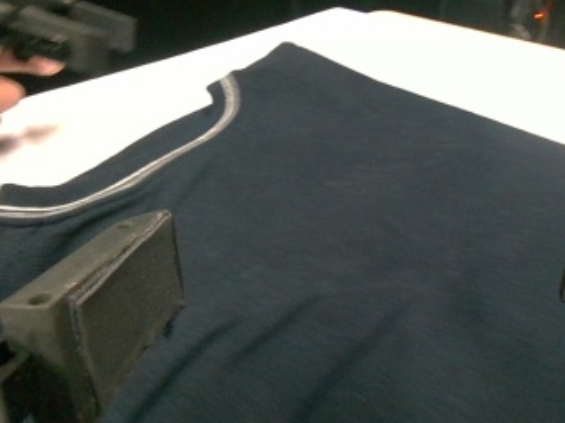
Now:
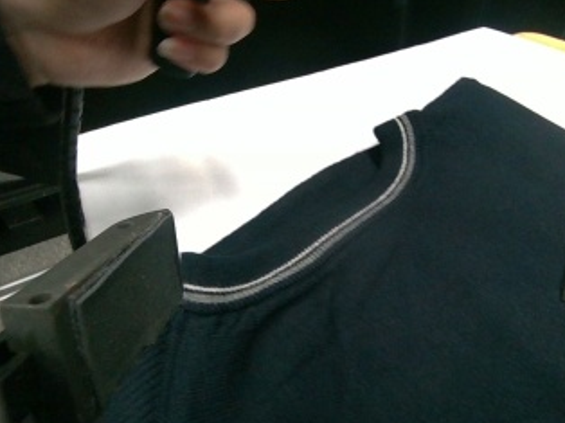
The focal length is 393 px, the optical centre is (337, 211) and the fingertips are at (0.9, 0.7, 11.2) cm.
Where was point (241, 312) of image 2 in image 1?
[57, 223]
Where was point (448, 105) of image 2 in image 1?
[270, 65]
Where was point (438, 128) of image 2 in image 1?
[260, 84]
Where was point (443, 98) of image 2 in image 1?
[265, 59]
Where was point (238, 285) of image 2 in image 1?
[57, 205]
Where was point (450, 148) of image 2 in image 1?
[273, 100]
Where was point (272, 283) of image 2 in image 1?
[89, 202]
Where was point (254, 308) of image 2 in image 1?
[70, 220]
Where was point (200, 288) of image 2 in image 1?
[18, 208]
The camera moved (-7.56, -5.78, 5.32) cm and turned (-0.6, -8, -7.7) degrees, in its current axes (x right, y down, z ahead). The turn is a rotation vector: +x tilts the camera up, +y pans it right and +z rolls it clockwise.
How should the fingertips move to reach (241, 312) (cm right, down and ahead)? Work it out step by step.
Match in image 1: (57, 223)
Lens distortion: small
With the camera's turn undone = (57, 223) rotated by (0.6, 8, 7.7) degrees = (134, 187)
Parallax in y = 187 - 312 = -125 px
Pixels from centre = 187 - 211 = -24 px
Depth = (focal length × move down - pixels from centre × move ahead) / parallax = (393 × (-5.78) - (-24) × 5.32) / (-125) = (-2271.54 - (-127.68)) / (-125) = -2143.86 / (-125) = 17.2 cm
Right of the camera = (x - centre x) × depth / focal length = (241 - 337) × 17.2 / 393 = -4.2 cm
Down from the camera = (y - centre y) × depth / focal length = (312 - 211) × 17.2 / 393 = 4.4 cm
Offset = (right, down, depth) - fingertips = (-4.2, 4.4, 17.2) - (0.9, 0.7, 11.2) = (-5.1, 3.7, 6.0) cm
Is that point where the fingertips would close? no
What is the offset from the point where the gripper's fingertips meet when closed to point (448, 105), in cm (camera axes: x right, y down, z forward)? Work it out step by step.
Match in image 1: (270, 65)
Lens distortion: small
With the camera's turn undone = (270, 65) rotated by (0.6, 8, 7.7) degrees = (345, 58)
Parallax in x = 345 - 448 = -103 px
Pixels from centre = 345 - 337 = 8 px
Depth = (focal length × move right - pixels from centre × move ahead) / parallax = (393 × (-7.56) - 8 × 5.32) / (-103) = (-2971.08 - 42.56) / (-103) = -3013.64 / (-103) = 29.3 cm
Right of the camera = (x - centre x) × depth / focal length = (448 - 337) × 29.3 / 393 = 8.3 cm
Down from the camera = (y - centre y) × depth / focal length = (105 - 211) × 29.3 / 393 = -7.9 cm
Offset = (right, down, depth) - fingertips = (8.3, -7.9, 29.3) - (0.9, 0.7, 11.2) = (7.4, -8.6, 18.1) cm
Is that point where the fingertips would close? no
